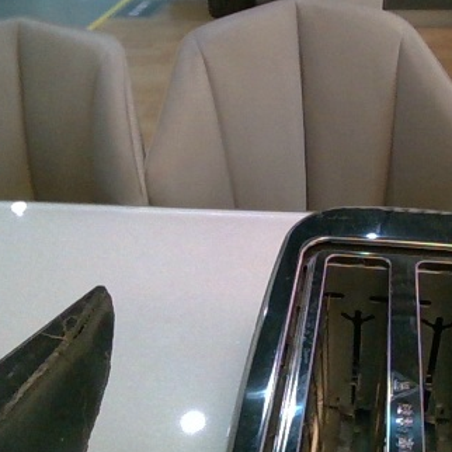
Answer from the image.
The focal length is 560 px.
> How far is it, along the gripper's heading, from the fingertips to the toaster @ <409, 404>? Tell me briefly.
About 9.3 cm along the axis.
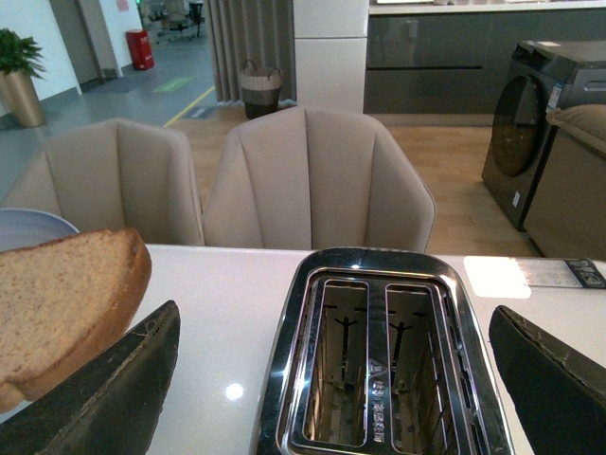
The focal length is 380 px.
> How far is it, along the gripper's heading, from the fingertips to the toaster @ <378, 364>? Tell me briefly.
About 10.5 cm along the axis.
